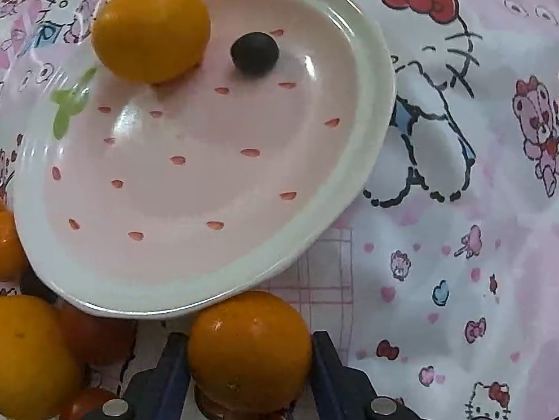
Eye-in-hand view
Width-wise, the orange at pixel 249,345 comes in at 4.0 centimetres.
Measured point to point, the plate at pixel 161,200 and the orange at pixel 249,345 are 8.9 centimetres apart.
